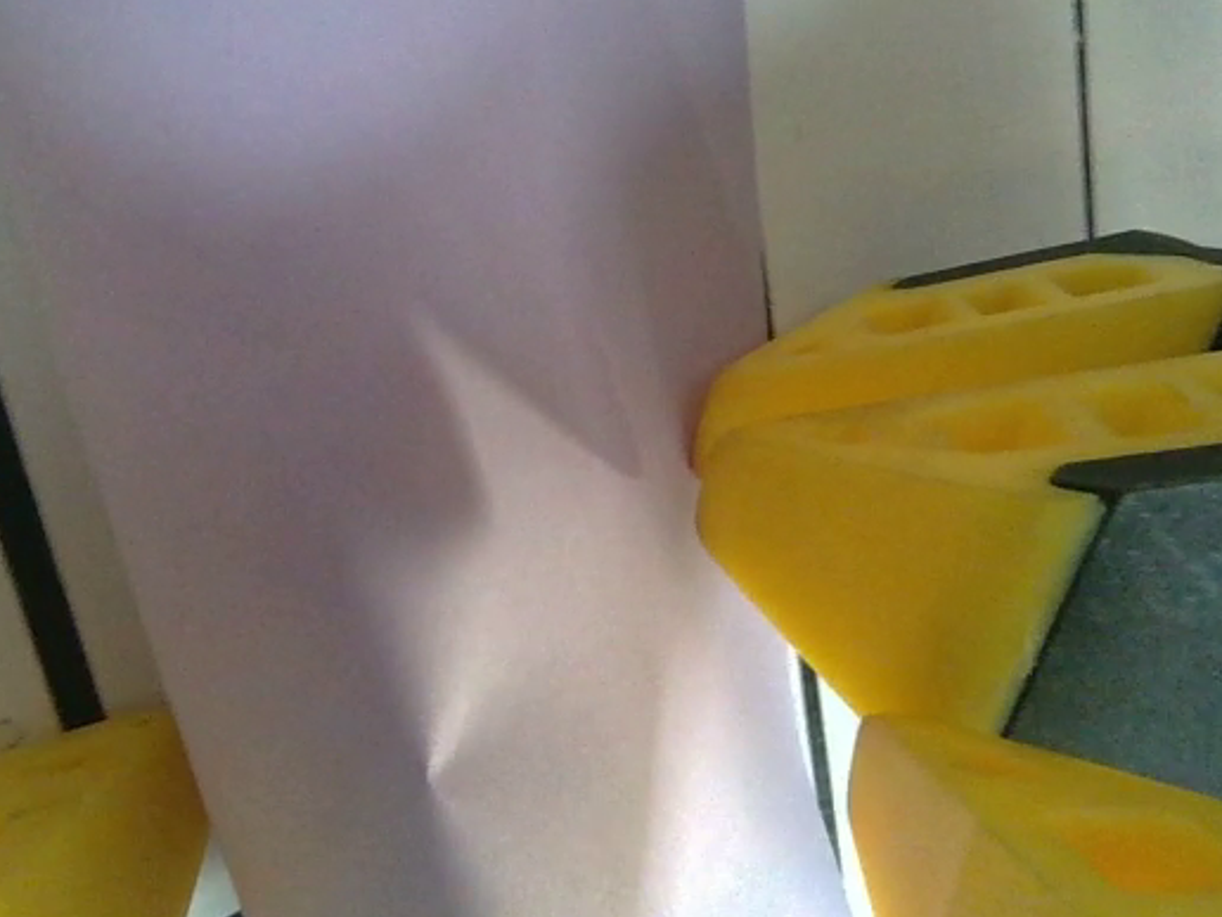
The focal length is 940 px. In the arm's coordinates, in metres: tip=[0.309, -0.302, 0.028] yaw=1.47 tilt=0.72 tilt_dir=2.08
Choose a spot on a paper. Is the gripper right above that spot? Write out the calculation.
Paper: pixel (365, 129)
Where the gripper would land: (427, 703)
Gap right in the image ≈ -0.007 m
Gap up in the image ≈ 0.064 m
Image right, in the arm's axes = (cos(yaw), sin(yaw)) = (cos(1.47), sin(1.47)) = (0.101, 0.995)
Image up, in the arm's axes = (-sin(yaw), cos(yaw)) = (-0.995, 0.101)
Move = gap right × image right + gap up × image up = -0.007 × (0.101, 0.995) + 0.064 × (-0.995, 0.101) = (-0.064, -0.001) m
Target = tip + move = (0.309, -0.302) + (-0.064, -0.001) = (0.245, -0.303) m
Length of the move = √((-0.064)² + (-0.001)²) = 0.064 m
Lined up (within 0.02 m)? 0.064 ≥ 0.02, so no
